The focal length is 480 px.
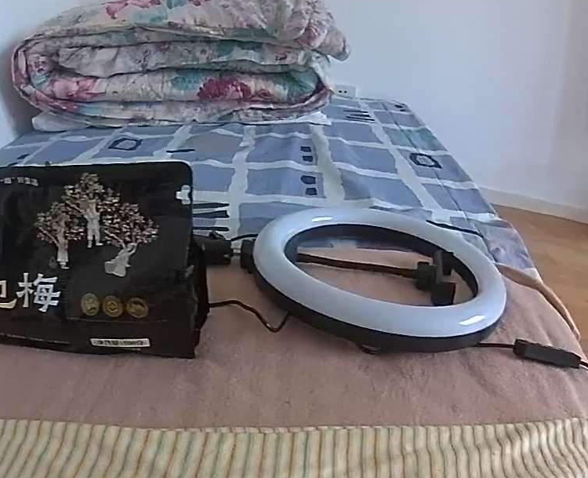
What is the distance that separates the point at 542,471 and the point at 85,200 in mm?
374

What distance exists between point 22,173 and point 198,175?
17.68 inches

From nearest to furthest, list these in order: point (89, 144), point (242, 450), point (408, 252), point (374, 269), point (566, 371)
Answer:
point (242, 450) → point (566, 371) → point (374, 269) → point (408, 252) → point (89, 144)

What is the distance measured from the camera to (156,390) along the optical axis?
1.067 feet

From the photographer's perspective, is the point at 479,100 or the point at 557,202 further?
the point at 557,202

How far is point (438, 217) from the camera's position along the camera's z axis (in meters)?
0.676

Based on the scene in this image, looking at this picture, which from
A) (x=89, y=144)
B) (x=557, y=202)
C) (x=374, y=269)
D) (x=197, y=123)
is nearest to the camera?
(x=374, y=269)

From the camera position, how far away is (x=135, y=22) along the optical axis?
92.6 cm

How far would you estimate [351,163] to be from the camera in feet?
2.785

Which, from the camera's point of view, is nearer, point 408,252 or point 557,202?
point 408,252

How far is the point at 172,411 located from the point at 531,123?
5.271 ft

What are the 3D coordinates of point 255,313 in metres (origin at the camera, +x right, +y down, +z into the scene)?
(-0.033, 0.064, 0.414)

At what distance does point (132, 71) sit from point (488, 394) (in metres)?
0.974

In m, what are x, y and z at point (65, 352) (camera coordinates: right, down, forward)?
(-0.187, 0.090, 0.357)

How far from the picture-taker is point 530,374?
37.1 cm

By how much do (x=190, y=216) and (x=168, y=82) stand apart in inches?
31.30

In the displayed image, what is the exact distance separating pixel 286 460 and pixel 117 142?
80.7 cm

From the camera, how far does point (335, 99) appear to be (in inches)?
55.46

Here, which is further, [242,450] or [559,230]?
[559,230]

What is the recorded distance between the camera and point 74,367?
13.26 inches

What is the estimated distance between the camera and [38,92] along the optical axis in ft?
3.212

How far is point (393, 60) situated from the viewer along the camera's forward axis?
4.755ft

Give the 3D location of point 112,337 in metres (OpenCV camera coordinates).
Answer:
(-0.137, 0.072, 0.341)
